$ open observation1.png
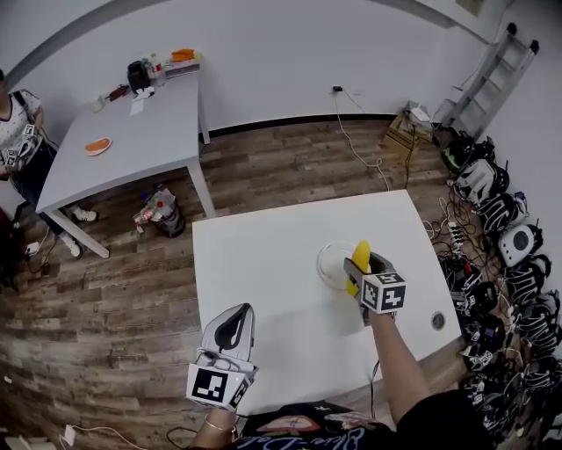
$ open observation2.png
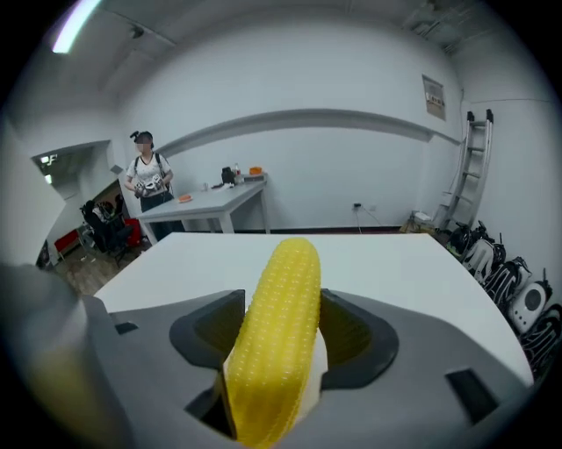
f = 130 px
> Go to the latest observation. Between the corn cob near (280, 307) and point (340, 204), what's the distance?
Roughly 173.6 cm in a straight line.
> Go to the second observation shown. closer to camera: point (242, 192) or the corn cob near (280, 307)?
The corn cob near (280, 307) is closest.
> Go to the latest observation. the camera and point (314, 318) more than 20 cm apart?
No.
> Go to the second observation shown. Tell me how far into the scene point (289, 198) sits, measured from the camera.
It's roughly 165.6 cm from the lens.
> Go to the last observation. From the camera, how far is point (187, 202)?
I'd estimate 95.0 cm.
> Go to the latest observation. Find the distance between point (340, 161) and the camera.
It's about 137.8 cm away.
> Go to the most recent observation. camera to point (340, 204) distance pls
I'd estimate 161.3 cm.
